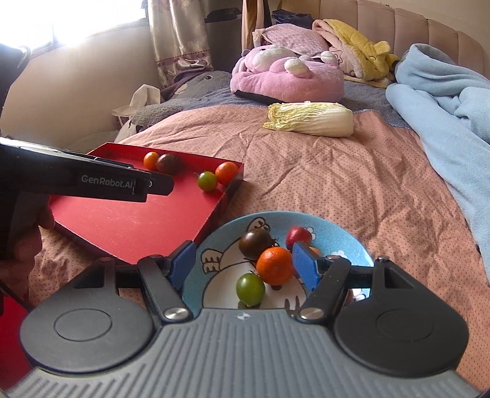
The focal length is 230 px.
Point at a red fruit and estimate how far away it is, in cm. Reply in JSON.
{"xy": [298, 234], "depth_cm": 25.7}
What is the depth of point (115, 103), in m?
1.254
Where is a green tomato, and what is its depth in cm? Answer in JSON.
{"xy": [250, 288], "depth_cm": 20.8}
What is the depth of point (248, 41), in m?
1.206
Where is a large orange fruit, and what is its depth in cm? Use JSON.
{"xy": [275, 265], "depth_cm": 21.9}
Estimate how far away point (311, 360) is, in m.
0.039
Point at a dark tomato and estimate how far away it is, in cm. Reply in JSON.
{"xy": [256, 243], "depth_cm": 24.8}
